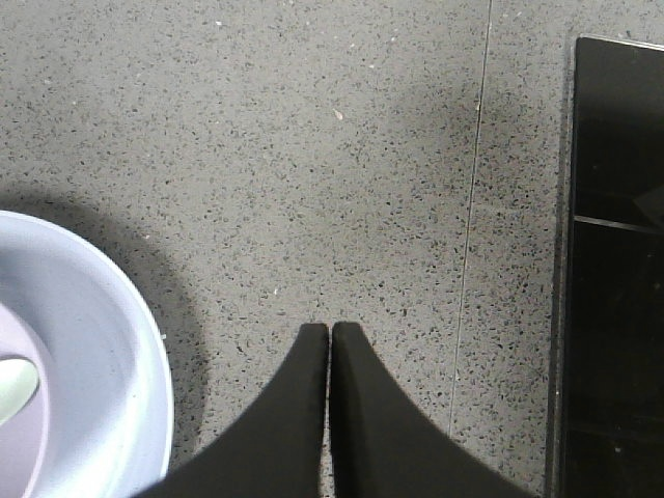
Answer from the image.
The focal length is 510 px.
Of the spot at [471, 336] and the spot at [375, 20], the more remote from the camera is the spot at [375, 20].
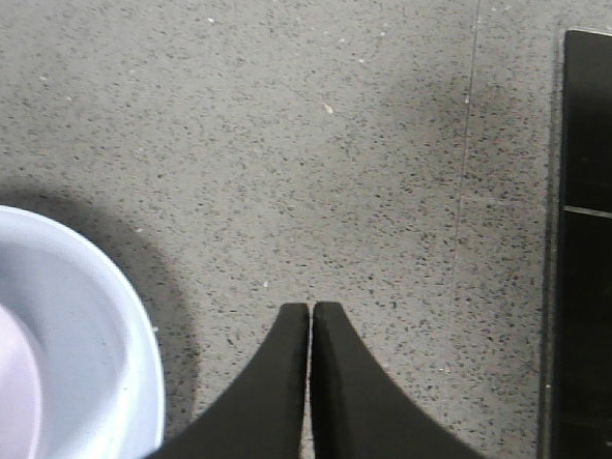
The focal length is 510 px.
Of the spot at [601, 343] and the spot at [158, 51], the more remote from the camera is the spot at [158, 51].
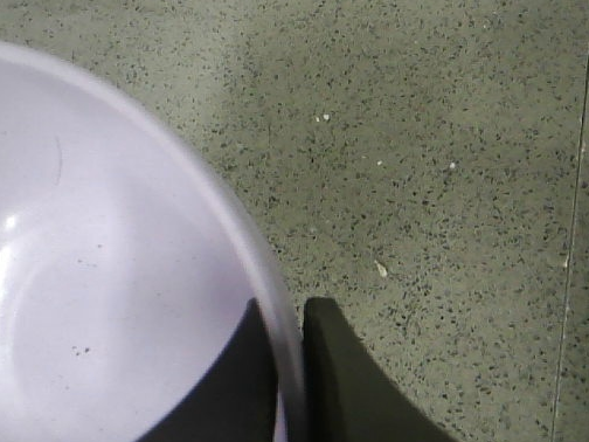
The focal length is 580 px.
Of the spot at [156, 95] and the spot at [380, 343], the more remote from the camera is the spot at [156, 95].
